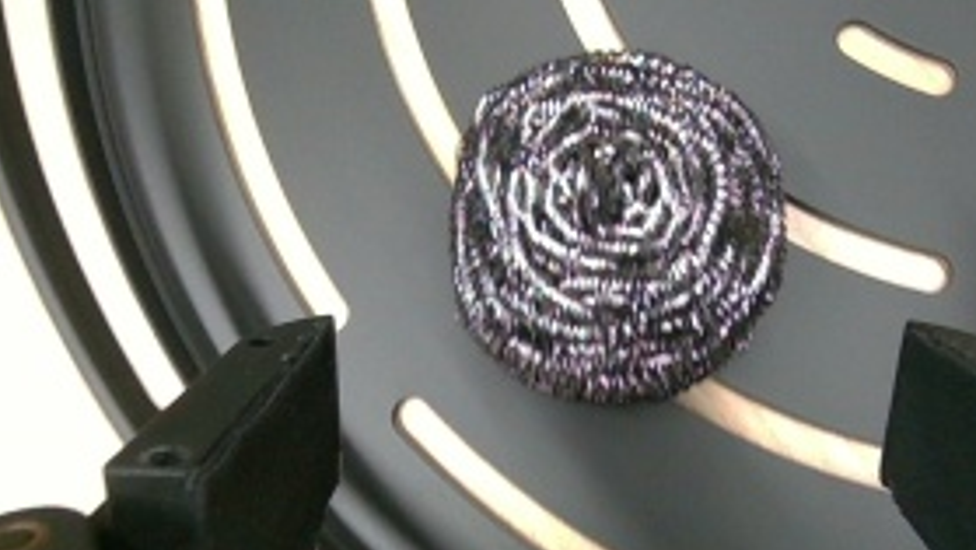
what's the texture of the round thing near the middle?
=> It's made of shiny, curly strands coiled in rough rings around the center.
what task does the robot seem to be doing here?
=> Picking up or placing a scrubber
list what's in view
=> A metal wire scrubber, a dark grey slotted surface with a raised rim, and two black gripper jaws.
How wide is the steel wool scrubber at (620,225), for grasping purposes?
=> 2.1in
